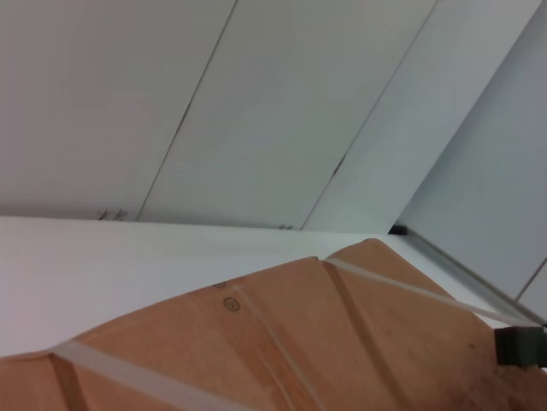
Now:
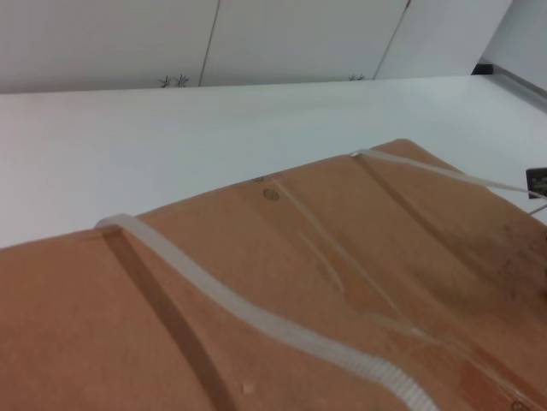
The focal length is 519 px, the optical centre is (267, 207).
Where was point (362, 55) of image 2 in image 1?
[292, 207]
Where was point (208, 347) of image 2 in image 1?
out of view
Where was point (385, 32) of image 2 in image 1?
[314, 190]
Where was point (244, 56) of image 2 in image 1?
[184, 198]
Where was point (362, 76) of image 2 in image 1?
[291, 226]
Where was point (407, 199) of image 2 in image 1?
[322, 364]
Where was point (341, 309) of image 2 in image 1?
out of view
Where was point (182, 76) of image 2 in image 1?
[121, 210]
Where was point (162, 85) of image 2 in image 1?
[100, 217]
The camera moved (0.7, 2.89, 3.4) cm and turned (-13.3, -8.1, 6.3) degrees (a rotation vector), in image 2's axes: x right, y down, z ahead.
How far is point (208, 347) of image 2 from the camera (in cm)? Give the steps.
Same point in image 1: out of view, so can't triangulate
Estimated depth ≈ 27.9 cm
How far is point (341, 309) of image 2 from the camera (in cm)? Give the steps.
Same point in image 1: out of view, so can't triangulate
Estimated depth ≈ 33.1 cm
